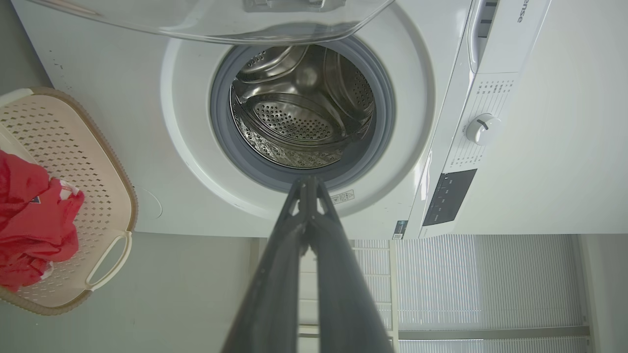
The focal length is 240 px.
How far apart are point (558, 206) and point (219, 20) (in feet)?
2.938

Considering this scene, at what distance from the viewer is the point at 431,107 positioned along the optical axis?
1.401ft

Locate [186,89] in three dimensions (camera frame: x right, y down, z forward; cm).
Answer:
(-22.7, -14.5, 43.4)

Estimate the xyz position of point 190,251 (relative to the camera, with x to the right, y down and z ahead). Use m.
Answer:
(-0.487, 0.331, 0.970)

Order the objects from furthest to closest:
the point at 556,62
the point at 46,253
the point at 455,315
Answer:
the point at 455,315 > the point at 556,62 > the point at 46,253

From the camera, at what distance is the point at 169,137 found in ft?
1.540

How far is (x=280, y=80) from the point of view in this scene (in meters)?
0.793

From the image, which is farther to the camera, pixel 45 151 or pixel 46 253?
pixel 45 151

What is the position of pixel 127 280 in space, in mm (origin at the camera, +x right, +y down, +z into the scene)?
(-506, 306, 650)

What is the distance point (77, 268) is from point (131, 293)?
0.330m

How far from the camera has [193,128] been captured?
0.474 metres

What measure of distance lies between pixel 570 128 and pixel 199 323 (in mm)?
1393

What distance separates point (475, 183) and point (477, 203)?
74 mm

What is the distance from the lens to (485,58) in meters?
0.381

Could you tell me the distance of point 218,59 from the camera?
0.407 m

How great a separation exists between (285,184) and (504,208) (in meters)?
0.568

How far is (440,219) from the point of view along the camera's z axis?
23.53 inches

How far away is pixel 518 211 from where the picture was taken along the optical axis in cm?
62.0

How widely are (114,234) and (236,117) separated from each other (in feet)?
1.074

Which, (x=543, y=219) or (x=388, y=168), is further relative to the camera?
(x=543, y=219)

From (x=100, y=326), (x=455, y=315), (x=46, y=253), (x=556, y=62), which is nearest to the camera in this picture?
(x=46, y=253)

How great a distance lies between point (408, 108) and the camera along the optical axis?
0.437 m
